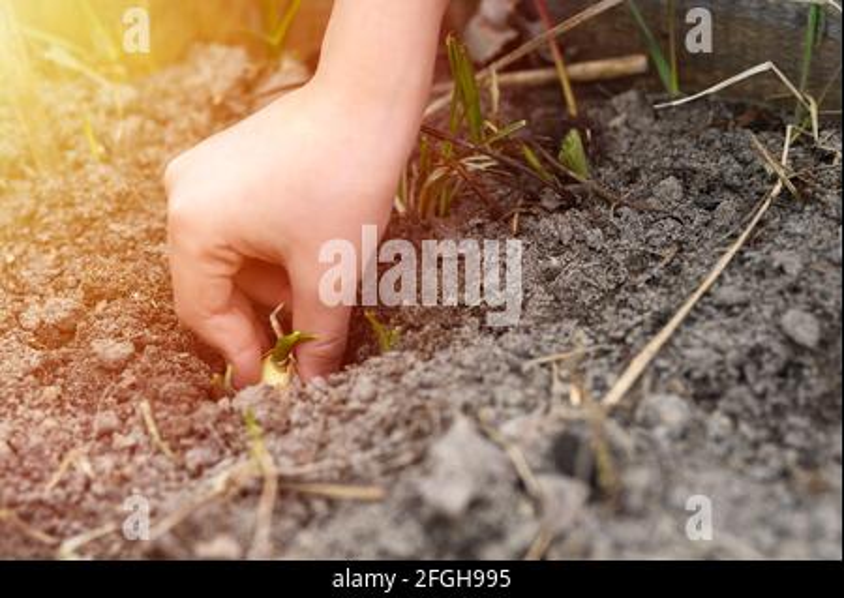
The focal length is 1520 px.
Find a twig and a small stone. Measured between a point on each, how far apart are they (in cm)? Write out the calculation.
Twig: at (694, 299), depth ≈ 51.2 cm
Small stone: at (462, 471), depth ≈ 45.8 cm
Difference in the image plane ≈ 9.5 cm
Depth difference = 51.2 - 45.8 = 5.4 cm
Straight-line distance = sqrt(difference in the image plane^2 + depth difference^2) = sqrt(9.5^2 + 5.4^2) = 10.9 cm
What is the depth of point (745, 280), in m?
0.514
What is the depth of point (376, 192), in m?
0.531
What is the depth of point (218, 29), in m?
0.751
